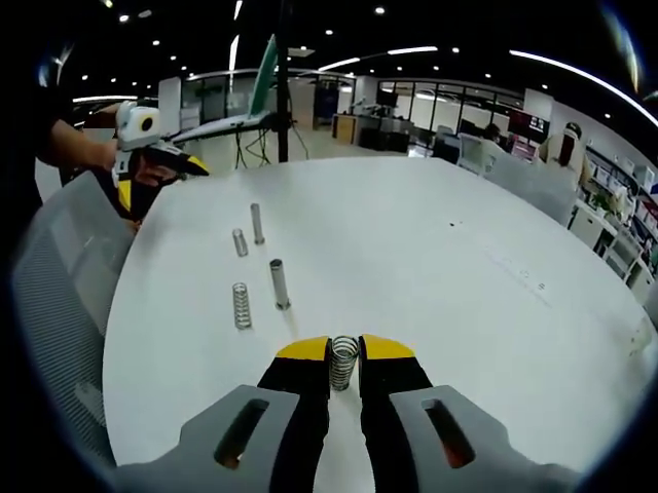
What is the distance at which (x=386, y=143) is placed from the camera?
4614mm

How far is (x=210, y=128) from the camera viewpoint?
18.24 inches

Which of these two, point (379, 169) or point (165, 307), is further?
point (379, 169)

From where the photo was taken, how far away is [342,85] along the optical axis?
512.1cm

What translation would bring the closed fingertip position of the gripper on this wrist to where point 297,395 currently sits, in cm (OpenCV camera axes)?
(-1.7, -1.1, -6.7)

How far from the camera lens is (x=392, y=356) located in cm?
8.3

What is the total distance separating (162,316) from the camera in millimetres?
174

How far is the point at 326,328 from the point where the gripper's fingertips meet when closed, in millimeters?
77

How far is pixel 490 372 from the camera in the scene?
0.149 m

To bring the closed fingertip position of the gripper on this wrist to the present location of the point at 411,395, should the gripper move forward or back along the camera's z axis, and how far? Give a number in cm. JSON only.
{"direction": "back", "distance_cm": 7.0}

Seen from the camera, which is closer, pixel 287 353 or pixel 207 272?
pixel 287 353

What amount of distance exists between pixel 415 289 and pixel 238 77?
6300 millimetres

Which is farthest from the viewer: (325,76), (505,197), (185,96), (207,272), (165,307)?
(325,76)

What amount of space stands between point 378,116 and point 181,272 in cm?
530.4

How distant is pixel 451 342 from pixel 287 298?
0.573 feet

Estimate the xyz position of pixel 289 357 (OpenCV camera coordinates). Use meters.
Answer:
(-0.020, 0.049, 0.082)

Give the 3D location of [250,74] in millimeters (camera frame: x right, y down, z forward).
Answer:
(-2250, -4342, 4059)

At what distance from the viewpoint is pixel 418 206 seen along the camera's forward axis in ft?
1.469

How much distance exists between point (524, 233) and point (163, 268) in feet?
2.441

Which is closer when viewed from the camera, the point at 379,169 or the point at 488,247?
the point at 488,247

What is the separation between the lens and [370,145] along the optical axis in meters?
4.686

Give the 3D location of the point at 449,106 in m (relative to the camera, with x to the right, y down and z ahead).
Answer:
(3.015, -3.655, 4.452)

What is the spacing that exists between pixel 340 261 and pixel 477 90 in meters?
6.409

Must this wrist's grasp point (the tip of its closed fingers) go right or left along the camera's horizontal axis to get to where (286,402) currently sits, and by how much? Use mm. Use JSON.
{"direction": "left", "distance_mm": 20}

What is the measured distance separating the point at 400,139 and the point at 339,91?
241.2 cm

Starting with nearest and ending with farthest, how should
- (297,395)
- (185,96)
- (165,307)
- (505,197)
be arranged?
(297,395)
(165,307)
(505,197)
(185,96)

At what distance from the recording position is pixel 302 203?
1.363 ft
